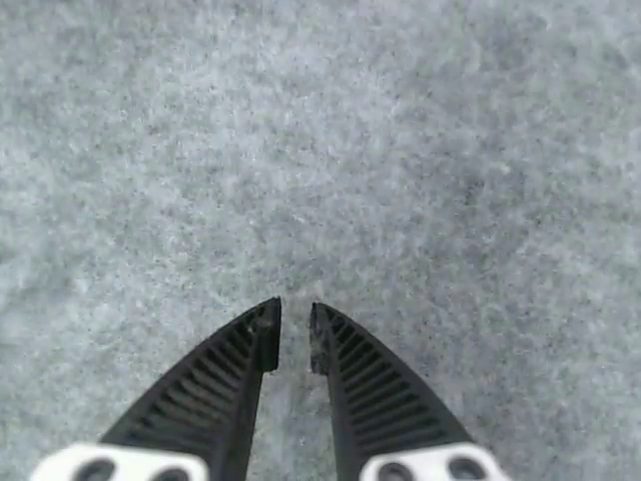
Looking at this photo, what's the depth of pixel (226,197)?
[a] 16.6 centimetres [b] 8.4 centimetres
[a] 16.6 centimetres

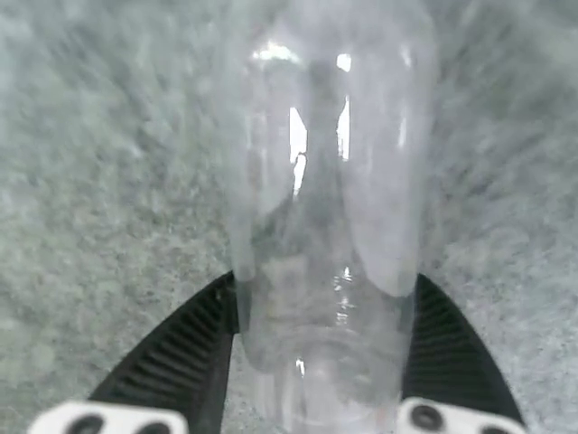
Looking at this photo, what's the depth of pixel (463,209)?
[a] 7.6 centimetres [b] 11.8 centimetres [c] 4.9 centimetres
[b] 11.8 centimetres

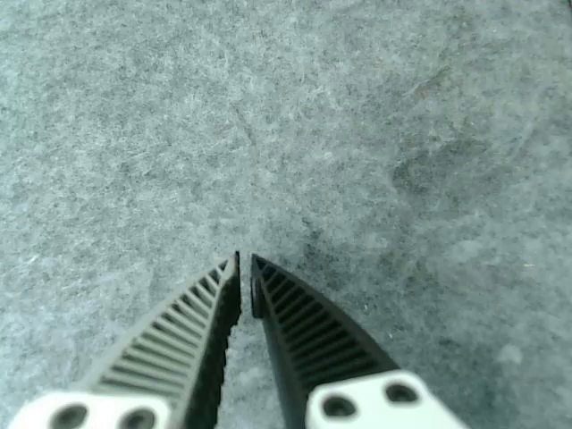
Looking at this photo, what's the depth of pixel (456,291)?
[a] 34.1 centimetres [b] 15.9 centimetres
[b] 15.9 centimetres

